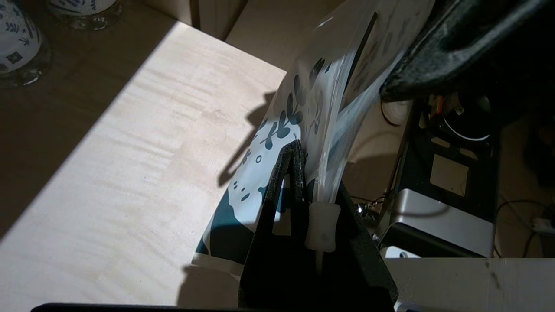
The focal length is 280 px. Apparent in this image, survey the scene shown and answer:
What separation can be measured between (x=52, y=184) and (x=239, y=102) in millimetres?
179

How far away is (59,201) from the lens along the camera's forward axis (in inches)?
9.01

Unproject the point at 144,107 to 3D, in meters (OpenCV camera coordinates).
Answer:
(-0.131, -0.052, 0.271)

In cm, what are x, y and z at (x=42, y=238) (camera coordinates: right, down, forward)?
(-18.5, 6.1, 21.8)

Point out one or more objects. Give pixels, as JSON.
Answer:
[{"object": "pouch", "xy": [277, 143]}]

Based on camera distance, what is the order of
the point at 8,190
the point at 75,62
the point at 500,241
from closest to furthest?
the point at 8,190
the point at 75,62
the point at 500,241

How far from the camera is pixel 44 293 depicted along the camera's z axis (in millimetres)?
206

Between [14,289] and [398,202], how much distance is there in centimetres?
40.8

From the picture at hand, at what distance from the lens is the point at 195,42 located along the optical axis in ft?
1.010

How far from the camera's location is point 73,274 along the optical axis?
0.701ft

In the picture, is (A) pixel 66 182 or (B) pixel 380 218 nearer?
(A) pixel 66 182

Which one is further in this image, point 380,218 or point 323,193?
point 380,218

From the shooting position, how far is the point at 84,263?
0.218m

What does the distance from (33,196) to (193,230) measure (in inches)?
5.17

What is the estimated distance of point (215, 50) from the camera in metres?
0.309

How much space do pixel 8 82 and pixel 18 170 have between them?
0.081m

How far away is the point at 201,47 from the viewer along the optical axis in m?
0.307

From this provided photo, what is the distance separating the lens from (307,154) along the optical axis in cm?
10.4
